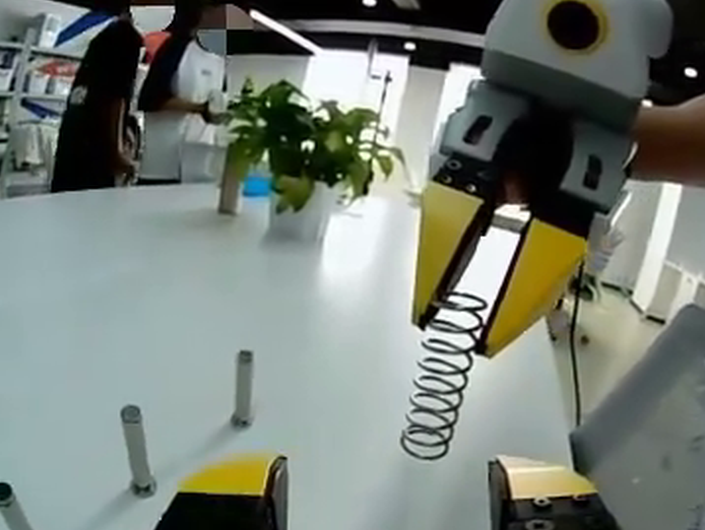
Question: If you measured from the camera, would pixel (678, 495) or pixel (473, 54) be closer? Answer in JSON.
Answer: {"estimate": "pixel (678, 495)"}

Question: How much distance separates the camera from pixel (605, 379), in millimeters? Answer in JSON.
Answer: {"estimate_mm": 2095}

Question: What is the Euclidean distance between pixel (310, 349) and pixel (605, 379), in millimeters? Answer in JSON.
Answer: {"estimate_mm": 2363}

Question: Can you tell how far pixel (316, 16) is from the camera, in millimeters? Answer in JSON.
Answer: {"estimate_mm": 4291}

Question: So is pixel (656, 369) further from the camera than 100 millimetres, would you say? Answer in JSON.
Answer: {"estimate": true}

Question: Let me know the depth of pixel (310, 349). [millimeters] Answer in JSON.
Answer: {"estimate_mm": 416}

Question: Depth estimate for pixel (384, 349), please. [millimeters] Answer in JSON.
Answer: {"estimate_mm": 449}

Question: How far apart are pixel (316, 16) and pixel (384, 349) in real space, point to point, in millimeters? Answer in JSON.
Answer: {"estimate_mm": 4917}

